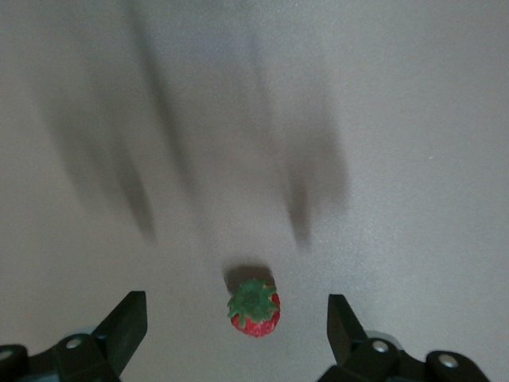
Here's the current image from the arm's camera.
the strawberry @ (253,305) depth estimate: 7 in
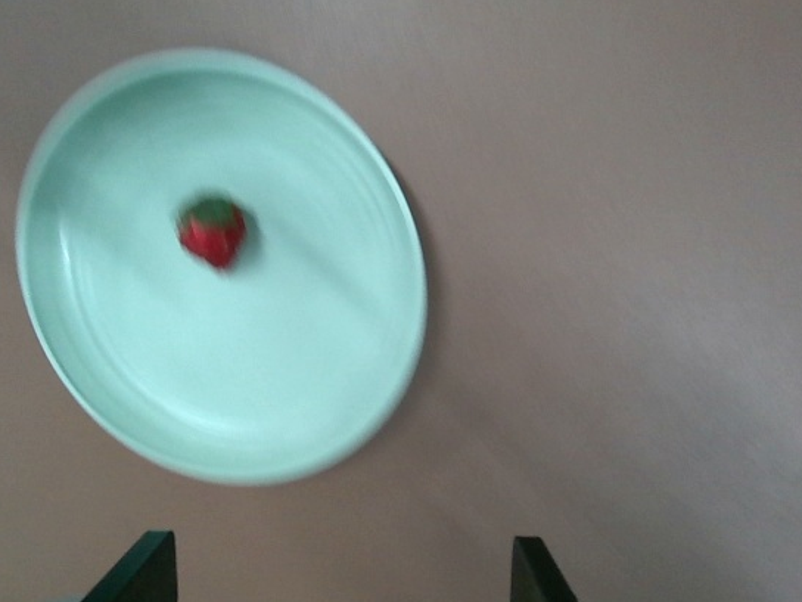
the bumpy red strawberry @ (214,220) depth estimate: 10 in
